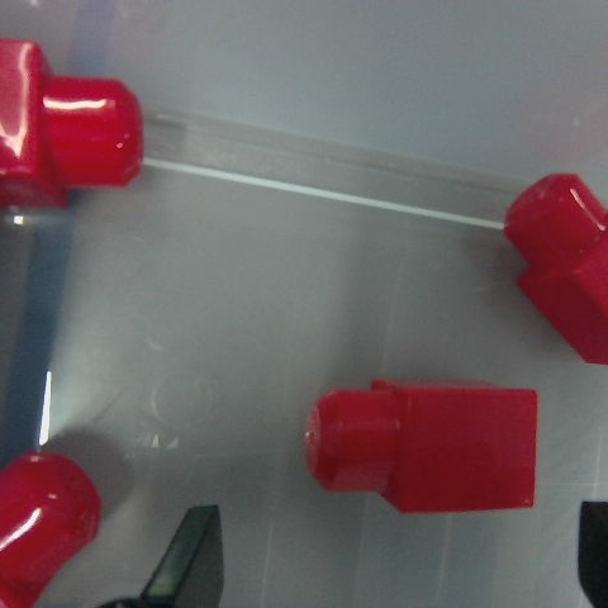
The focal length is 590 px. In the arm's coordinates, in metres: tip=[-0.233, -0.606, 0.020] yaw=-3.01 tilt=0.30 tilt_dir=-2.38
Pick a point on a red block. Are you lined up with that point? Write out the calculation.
Red block: pixel (430, 445)
Going straight down, the gripper lands at: (376, 499)
Error right in the image ≈ 0.004 m
Error up in the image ≈ 0.022 m
Image right, in the arm's axes = (cos(yaw), sin(yaw)) = (cos(-3.01), sin(-3.01)) = (-0.991, -0.131)
Image up, in the arm's axes = (-sin(yaw), cos(yaw)) = (0.131, -0.991)
Move = error right × image right + error up × image up = 0.004 × (-0.991, -0.131) + 0.022 × (0.131, -0.991) = (-0.001, -0.022) m
Goal = tip + move = (-0.233, -0.606) + (-0.001, -0.022) = (-0.234, -0.628) m
Distance to move = √((-0.001)² + (-0.022)²) = 0.022 m
Lined up (within 0.02 m)? 0.022 ≥ 0.02, so no
